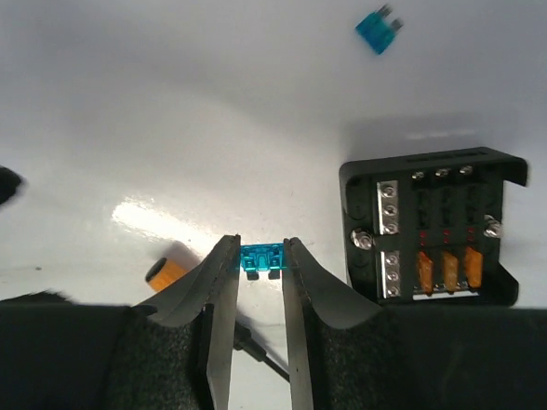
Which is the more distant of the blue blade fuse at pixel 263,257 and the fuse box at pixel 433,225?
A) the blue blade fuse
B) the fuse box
B

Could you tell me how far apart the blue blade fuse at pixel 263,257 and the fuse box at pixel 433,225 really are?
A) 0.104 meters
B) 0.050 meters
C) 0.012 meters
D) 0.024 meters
A

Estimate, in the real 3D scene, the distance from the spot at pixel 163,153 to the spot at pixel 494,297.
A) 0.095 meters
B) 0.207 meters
B

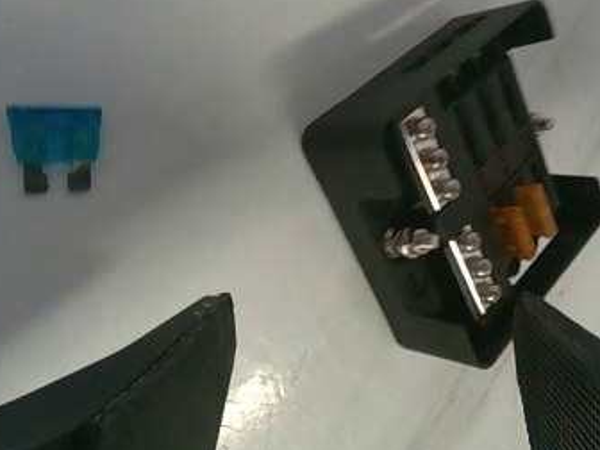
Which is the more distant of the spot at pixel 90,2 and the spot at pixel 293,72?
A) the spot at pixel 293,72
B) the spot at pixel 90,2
A

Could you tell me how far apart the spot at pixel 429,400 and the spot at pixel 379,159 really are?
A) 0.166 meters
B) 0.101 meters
B

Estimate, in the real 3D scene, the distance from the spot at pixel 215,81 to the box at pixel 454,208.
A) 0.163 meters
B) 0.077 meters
B

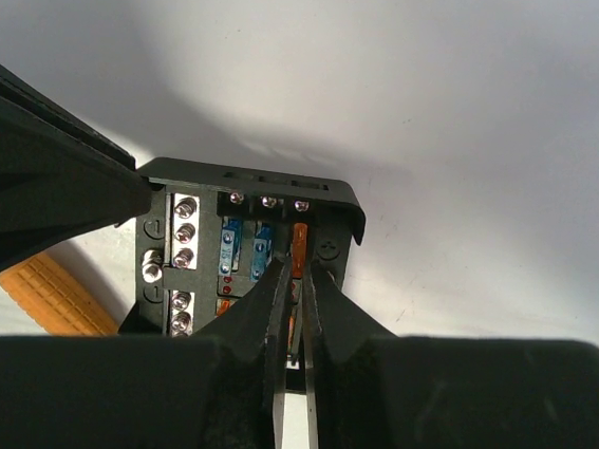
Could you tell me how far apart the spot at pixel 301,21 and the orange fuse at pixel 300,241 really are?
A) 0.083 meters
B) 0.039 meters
A

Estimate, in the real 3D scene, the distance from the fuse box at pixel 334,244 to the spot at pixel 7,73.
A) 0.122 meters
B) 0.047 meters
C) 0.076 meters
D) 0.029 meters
A

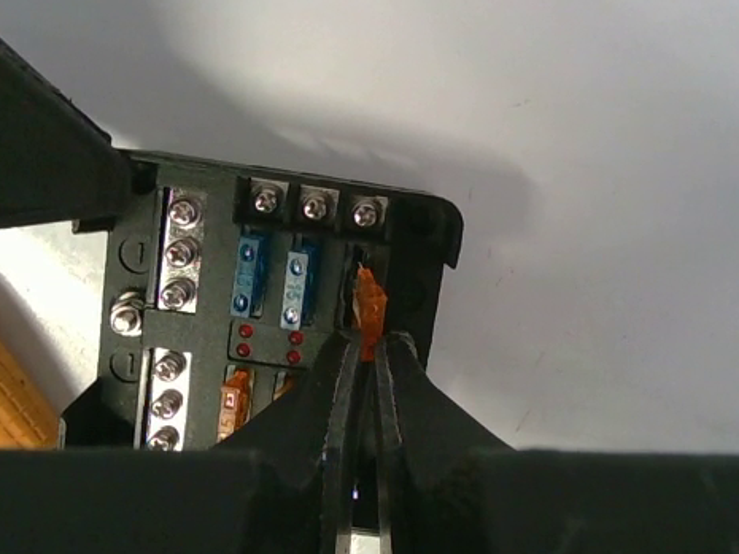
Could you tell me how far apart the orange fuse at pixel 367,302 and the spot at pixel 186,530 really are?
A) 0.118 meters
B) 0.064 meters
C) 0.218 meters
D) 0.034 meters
A

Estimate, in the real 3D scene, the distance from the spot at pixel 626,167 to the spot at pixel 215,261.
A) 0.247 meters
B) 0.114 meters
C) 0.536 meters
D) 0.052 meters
B

